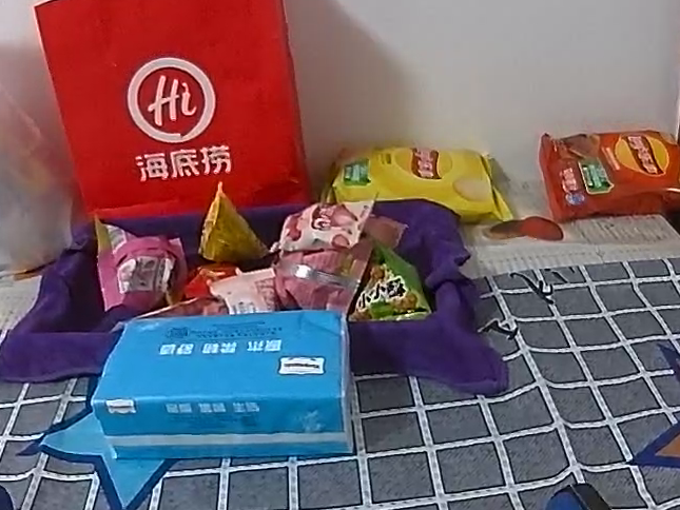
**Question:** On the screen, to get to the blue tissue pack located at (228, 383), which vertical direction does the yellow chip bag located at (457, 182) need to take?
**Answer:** down

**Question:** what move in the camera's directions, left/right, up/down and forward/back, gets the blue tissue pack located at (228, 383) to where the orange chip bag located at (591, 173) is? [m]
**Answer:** right 0.357 m, up 0.183 m, forward 0.234 m

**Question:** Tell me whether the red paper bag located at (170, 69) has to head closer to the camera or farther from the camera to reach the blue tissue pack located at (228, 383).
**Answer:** closer

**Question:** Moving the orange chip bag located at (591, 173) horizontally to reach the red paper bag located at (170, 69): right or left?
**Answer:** left

